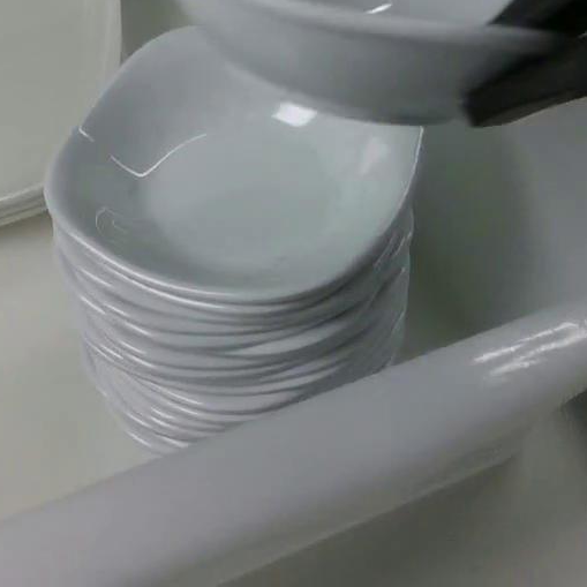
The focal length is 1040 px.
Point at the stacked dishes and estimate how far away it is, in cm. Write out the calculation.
Position in the image: (234, 218)
Opposite edges: (63, 268), (414, 179)
Span in pixels = √((414 - 63)² + (268 - 179)²) = 362 px
Real span ≈ 12.5 cm
Depth = focal length × real span / span in pixels = 1040 × 12.5 / 362 = 35.9 cm
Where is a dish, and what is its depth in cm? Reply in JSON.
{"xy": [339, 17], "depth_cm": 23.0}
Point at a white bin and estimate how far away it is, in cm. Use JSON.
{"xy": [579, 311], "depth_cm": 32.9}
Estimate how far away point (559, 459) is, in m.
0.449
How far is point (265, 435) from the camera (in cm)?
29.4
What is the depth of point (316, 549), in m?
0.423
